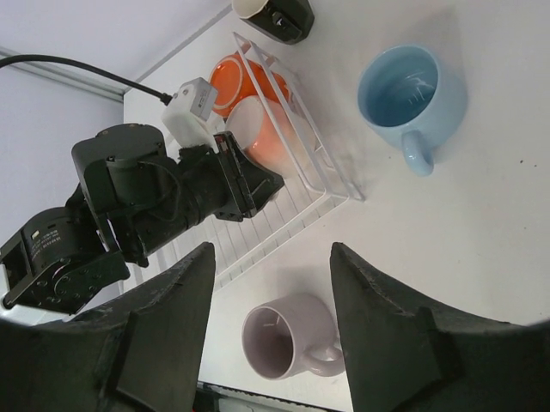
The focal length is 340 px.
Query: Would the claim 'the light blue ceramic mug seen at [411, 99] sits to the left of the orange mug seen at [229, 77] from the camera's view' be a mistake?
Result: yes
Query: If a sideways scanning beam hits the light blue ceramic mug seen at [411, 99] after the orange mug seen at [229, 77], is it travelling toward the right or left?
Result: right
